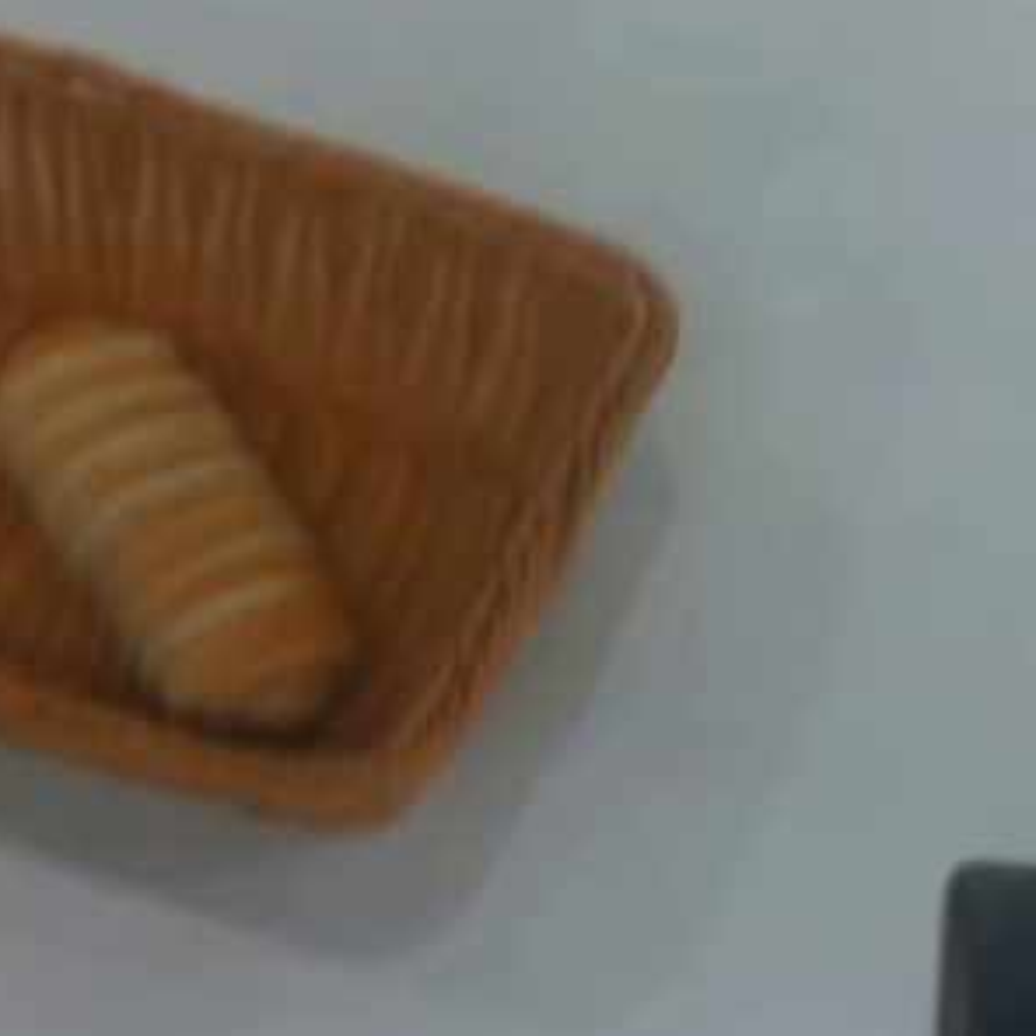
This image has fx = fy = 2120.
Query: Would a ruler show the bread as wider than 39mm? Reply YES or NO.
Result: YES
